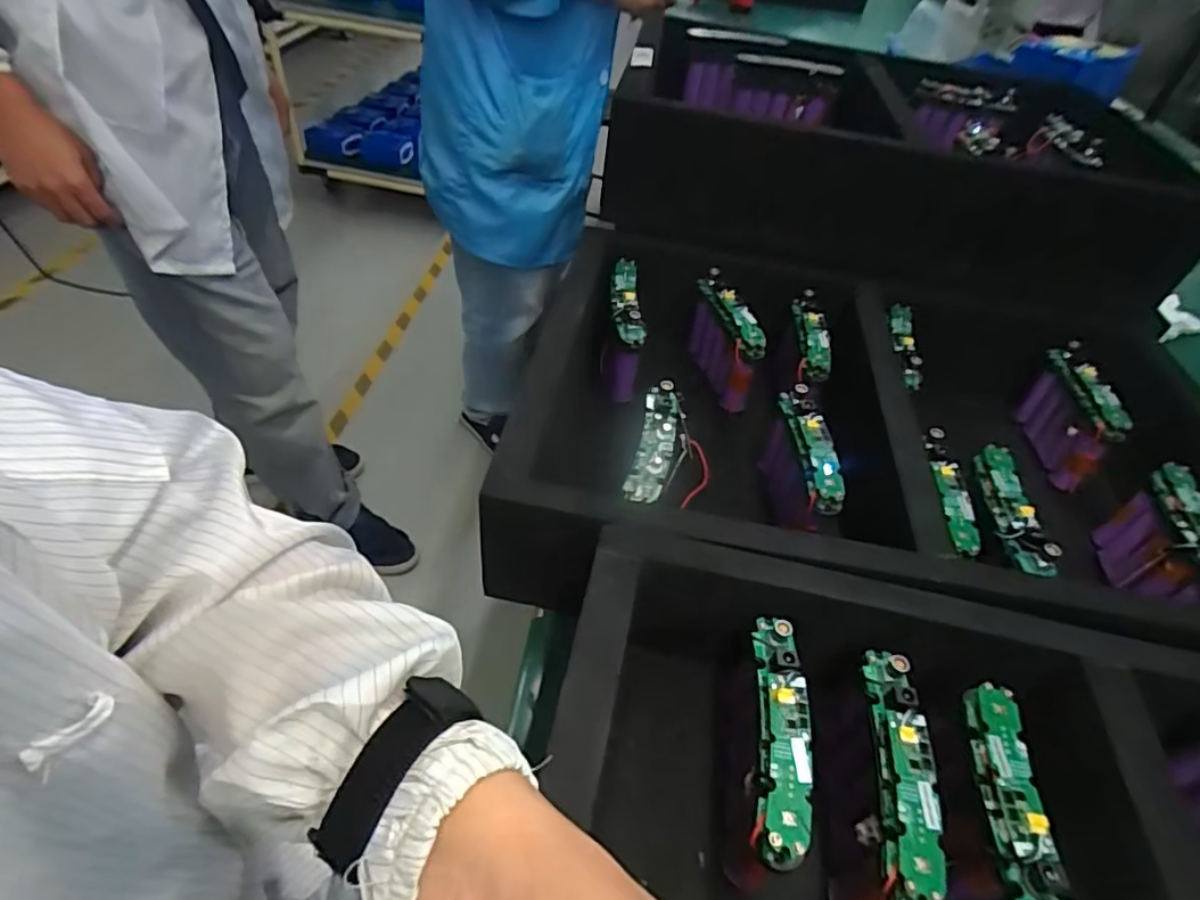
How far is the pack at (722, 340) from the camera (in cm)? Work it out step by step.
Endpoints: (714, 268), (738, 412)
True size ≈ 13.8 cm
Size in the image = sqrt((738 - 714)^2 + (412 - 268)^2) = 146 px
Focal length ≈ 640 px
Distance from the camera = focal length * true size / size in the image = 640 * 13.8 / 146 = 60.5 cm
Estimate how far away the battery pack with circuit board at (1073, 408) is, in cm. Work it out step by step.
Endpoints: (1049, 350), (1121, 443)
True size ≈ 10.6 cm
Size in the image = sqrt((1121 - 1049)^2 + (443 - 350)^2) = 118 px
Distance from the camera = focal length * true size / size in the image = 640 * 10.6 / 118 = 57.5 cm
